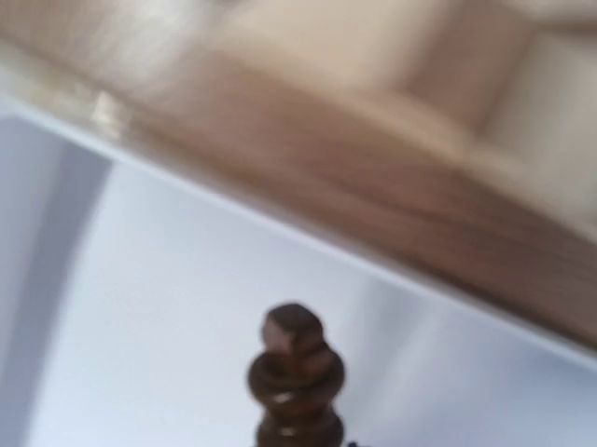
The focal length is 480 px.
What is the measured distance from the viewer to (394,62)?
0.079 meters

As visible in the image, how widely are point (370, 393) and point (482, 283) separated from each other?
0.159ft

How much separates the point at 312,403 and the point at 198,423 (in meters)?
0.065

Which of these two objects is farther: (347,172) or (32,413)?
(32,413)

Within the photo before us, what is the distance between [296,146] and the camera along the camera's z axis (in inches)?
3.35

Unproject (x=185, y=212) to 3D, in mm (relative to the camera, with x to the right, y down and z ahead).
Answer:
(-26, -3, 114)

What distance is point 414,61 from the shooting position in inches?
3.12

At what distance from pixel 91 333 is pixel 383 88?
3.80 inches

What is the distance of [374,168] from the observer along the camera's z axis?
8.5cm

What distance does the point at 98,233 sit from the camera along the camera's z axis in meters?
0.115

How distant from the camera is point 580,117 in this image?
8.1 centimetres

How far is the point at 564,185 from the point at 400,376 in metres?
0.064

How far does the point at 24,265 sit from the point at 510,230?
0.391 ft

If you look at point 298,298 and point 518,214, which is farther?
point 298,298

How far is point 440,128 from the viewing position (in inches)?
3.24

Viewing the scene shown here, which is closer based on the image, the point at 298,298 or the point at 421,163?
the point at 421,163

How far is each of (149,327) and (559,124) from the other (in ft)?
0.347

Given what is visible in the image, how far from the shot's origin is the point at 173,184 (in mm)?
112

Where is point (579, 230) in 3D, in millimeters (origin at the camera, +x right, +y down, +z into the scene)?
(57, 1, 86)

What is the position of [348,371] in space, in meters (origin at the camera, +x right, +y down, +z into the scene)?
(0.014, 0.038, 0.120)

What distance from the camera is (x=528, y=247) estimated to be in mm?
88
